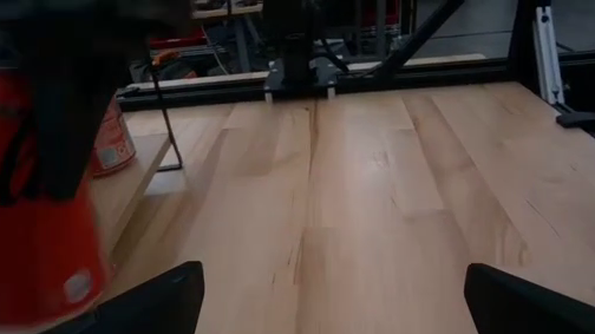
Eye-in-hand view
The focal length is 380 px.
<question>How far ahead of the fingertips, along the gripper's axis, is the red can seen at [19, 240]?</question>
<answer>about 6.3 centimeters</answer>
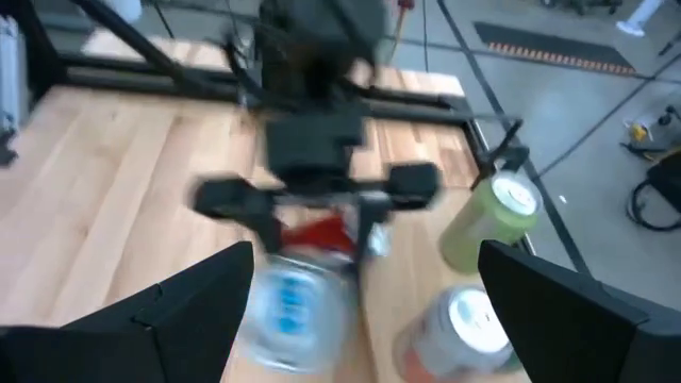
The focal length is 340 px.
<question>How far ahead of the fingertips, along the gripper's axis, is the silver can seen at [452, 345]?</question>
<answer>about 9.8 centimeters</answer>
